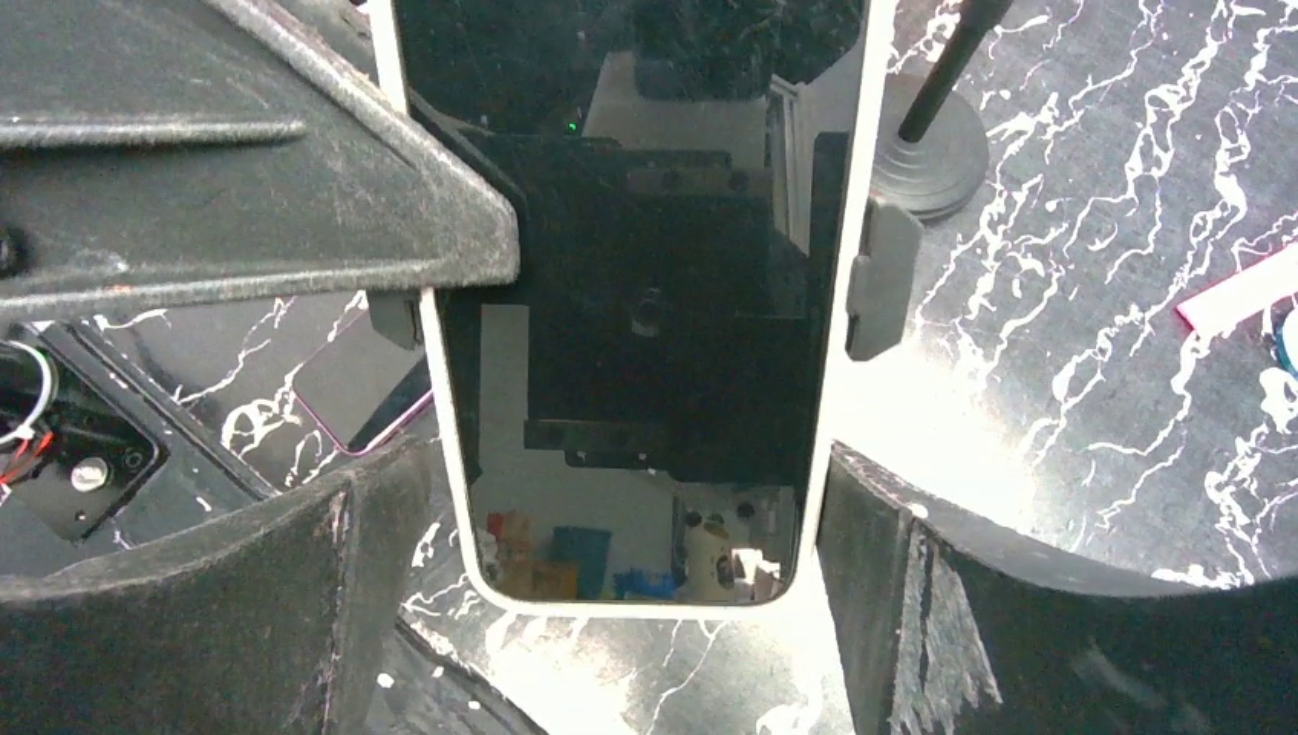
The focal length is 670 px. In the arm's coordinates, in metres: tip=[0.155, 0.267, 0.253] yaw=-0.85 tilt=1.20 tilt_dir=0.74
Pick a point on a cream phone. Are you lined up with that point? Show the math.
Cream phone: pixel (628, 371)
Where the gripper would land if lowered vertically: (615, 452)
Gap right in the image: about 0.005 m
Gap up in the image: about 0.007 m
Image right, in the arm's axes = (cos(yaw), sin(yaw)) = (cos(-0.85), sin(-0.85)) = (0.660, -0.751)
Image up, in the arm's axes = (-sin(yaw), cos(yaw)) = (0.751, 0.660)
Move = gap right * image right + gap up * image up = 0.005 * (0.660, -0.751) + 0.007 * (0.751, 0.660) = (0.009, 0.001) m
New position = tip + move = (0.155, 0.267) + (0.009, 0.001) = (0.164, 0.268) m
Length of the move = sqrt(0.009^2 + 0.001^2) = 0.009 m
Lined up (within 0.02 m)? 0.009 < 0.02, so yes
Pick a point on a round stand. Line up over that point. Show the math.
Round stand: pixel (931, 172)
Where the gripper would land if lowered vertically: (615, 452)
Gap right in the image: about 0.184 m
Gap up in the image: about 0.226 m
Image right, in the arm's axes = (cos(yaw), sin(yaw)) = (cos(-0.85), sin(-0.85)) = (0.660, -0.751)
Image up, in the arm's axes = (-sin(yaw), cos(yaw)) = (0.751, 0.660)
Move = gap right * image right + gap up * image up = 0.184 * (0.660, -0.751) + 0.226 * (0.751, 0.660) = (0.291, 0.011) m
New position = tip + move = (0.155, 0.267) + (0.291, 0.011) = (0.446, 0.278) m
Length of the move = sqrt(0.291^2 + 0.011^2) = 0.291 m
Lined up already (within 0.02 m)? 0.291 >= 0.02, so no
